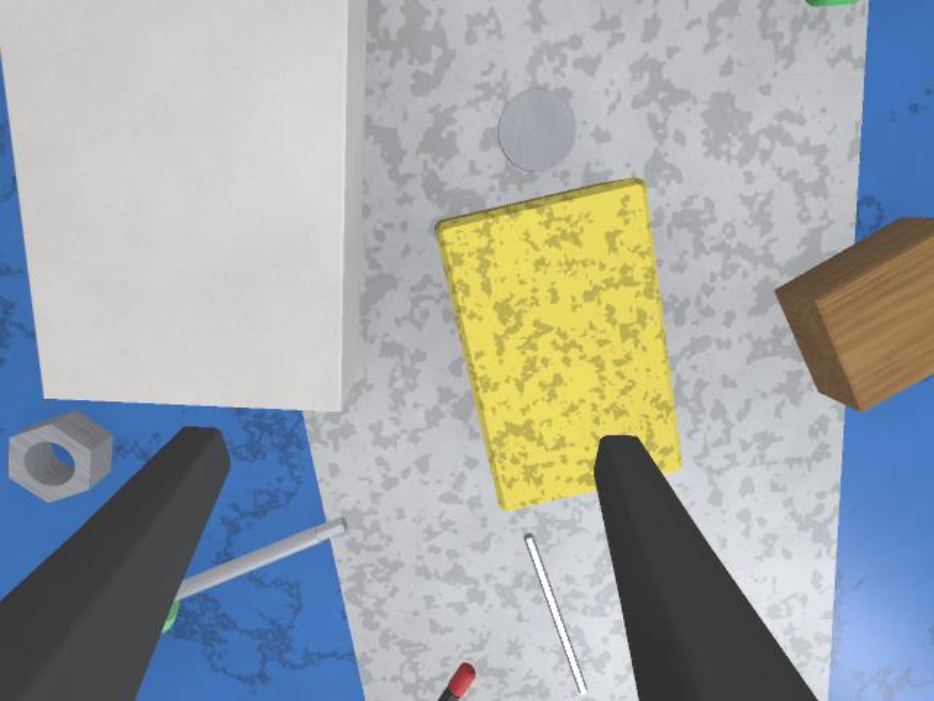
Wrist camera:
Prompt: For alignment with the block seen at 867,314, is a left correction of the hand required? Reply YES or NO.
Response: NO

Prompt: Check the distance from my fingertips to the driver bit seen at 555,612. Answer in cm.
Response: Estimated at 15 cm.

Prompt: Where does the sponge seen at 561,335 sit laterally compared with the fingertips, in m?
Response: 0.04 m to the right, more or less.

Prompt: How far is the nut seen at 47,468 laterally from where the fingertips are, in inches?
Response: 5 in to the left.

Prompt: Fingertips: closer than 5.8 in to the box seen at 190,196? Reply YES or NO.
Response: YES

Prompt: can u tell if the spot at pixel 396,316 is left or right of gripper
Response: Hmm, left.

